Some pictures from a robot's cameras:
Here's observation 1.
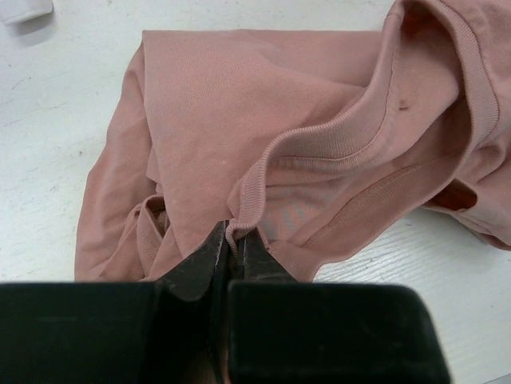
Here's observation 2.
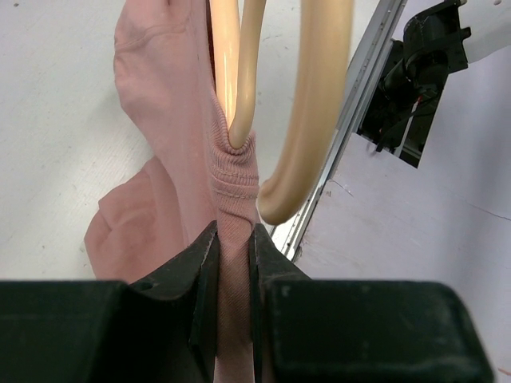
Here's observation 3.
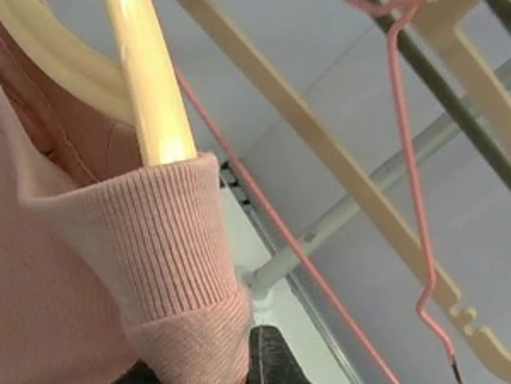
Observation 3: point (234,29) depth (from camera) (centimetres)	43
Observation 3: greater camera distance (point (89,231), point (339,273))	point (339,273)
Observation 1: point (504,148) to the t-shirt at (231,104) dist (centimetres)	17
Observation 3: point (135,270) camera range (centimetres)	10
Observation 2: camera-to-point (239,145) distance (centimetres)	12
